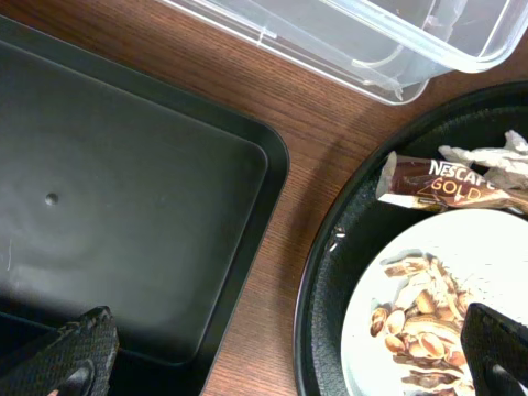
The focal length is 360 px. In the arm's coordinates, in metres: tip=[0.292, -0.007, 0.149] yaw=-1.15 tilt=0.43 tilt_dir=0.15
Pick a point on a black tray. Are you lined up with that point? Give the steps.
Black tray: pixel (111, 179)
Spot straight below the gripper: (263, 238)
Gap right in the image ≈ -0.101 m
Gap up in the image ≈ 0.038 m
Image right, in the arm's axes = (cos(yaw), sin(yaw)) = (cos(-1.15), sin(-1.15)) = (0.408, -0.913)
Image up, in the arm's axes = (-sin(yaw), cos(yaw)) = (0.913, 0.408)
Move = gap right · image right + gap up · image up = -0.101 · (0.408, -0.913) + 0.038 · (0.913, 0.408) = (-0.007, 0.108) m
Goal = tip + move = (0.292, -0.007) + (-0.007, 0.108) = (0.285, 0.101) m
Distance to move = √((-0.007)² + 0.108²) = 0.108 m
Lined up (within 0.02 m)? 0.108 ≥ 0.02, so no
